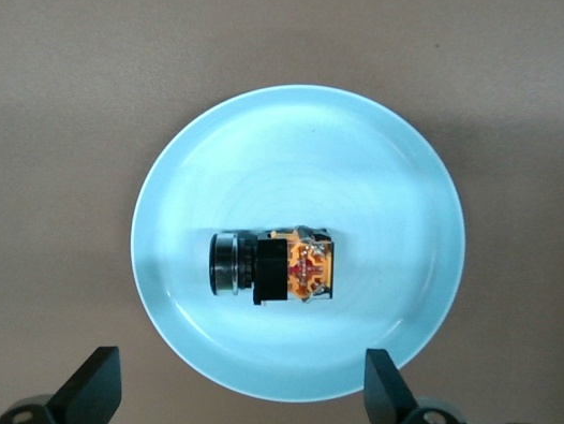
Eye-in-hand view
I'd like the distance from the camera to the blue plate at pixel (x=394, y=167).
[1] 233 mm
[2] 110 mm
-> [1] 233 mm
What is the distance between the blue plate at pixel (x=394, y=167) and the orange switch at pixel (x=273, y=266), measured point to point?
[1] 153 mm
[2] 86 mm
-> [2] 86 mm
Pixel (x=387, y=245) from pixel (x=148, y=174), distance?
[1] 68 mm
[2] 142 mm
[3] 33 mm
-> [2] 142 mm
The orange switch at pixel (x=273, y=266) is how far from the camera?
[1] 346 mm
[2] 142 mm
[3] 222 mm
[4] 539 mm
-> [3] 222 mm
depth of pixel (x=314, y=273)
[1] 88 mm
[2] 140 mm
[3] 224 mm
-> [3] 224 mm
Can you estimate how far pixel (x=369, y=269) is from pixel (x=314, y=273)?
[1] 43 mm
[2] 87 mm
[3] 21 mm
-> [1] 43 mm
